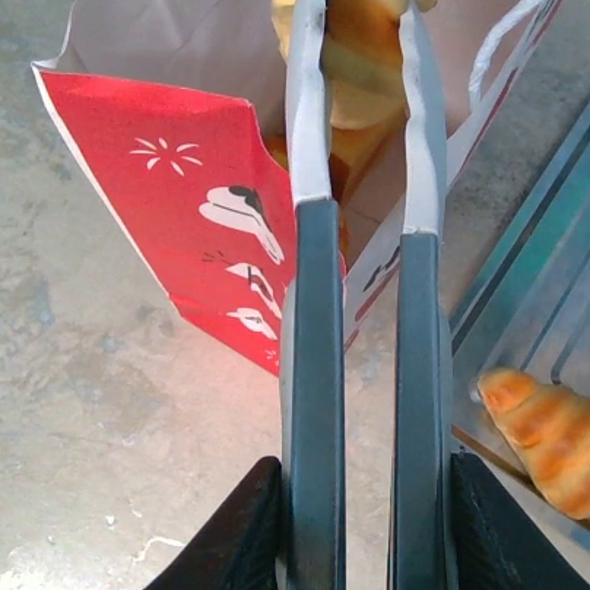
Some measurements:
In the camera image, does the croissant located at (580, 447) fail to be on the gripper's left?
Yes
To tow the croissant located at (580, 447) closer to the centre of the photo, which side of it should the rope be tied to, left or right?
Left
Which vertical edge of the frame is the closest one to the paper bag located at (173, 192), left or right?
Left
